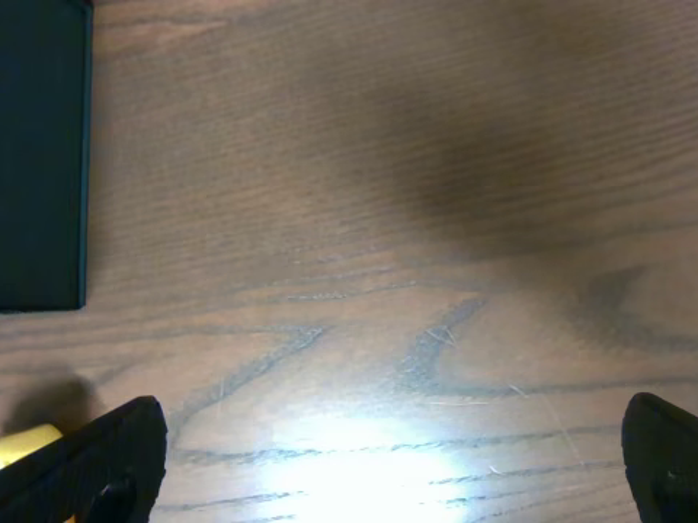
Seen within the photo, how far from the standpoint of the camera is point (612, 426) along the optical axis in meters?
0.217

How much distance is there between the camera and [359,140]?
0.254 meters

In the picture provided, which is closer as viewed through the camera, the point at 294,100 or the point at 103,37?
the point at 294,100

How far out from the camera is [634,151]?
8.86 inches

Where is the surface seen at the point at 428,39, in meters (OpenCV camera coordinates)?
(0.043, -0.120, 0.251)

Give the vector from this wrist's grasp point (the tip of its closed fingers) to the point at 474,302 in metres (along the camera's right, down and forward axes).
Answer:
(0.056, -0.013, 0.140)

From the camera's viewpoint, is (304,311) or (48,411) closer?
(304,311)

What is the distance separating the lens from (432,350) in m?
0.237

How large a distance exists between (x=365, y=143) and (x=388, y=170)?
2.0 cm

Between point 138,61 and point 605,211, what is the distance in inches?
10.73

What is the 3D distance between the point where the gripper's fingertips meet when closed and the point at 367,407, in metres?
0.152

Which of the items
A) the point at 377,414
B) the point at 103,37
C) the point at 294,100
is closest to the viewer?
the point at 377,414

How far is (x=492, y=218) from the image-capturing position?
0.776ft

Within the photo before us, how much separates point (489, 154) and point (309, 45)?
0.118 meters

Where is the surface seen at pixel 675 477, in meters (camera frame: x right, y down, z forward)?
(0.054, 0.035, 0.073)

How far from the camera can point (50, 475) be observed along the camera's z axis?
0.071 metres

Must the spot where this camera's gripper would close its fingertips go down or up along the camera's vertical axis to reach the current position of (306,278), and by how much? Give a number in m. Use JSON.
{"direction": "up", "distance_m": 0.026}

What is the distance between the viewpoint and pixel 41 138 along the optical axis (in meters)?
0.256

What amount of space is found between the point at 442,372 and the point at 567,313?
0.069m

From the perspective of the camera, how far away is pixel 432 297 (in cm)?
23.9

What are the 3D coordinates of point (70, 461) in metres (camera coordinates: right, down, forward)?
(-0.042, 0.030, 0.074)

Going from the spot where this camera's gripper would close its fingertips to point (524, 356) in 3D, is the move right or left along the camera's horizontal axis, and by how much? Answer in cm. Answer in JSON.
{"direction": "right", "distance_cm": 7.9}

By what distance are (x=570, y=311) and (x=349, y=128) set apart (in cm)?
14.9

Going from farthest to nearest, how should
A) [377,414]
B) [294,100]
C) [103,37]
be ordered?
[103,37]
[294,100]
[377,414]

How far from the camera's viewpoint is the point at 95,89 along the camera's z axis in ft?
0.943

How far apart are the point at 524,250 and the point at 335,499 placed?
158 mm
